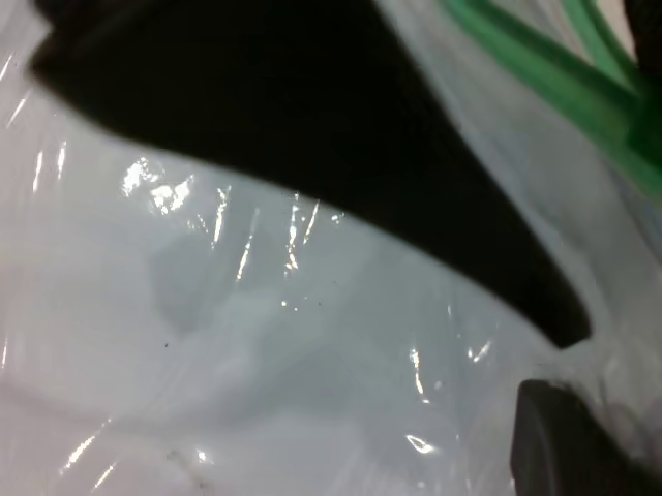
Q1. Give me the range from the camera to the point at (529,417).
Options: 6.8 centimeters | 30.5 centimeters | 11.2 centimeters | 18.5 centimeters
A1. 11.2 centimeters

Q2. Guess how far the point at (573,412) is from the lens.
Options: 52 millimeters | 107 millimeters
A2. 107 millimeters

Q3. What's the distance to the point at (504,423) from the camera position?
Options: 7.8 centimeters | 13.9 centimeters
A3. 13.9 centimeters

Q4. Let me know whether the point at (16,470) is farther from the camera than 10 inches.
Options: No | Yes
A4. No

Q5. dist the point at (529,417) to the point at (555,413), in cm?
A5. 0.5 centimeters.

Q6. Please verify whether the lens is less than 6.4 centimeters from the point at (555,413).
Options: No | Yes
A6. No

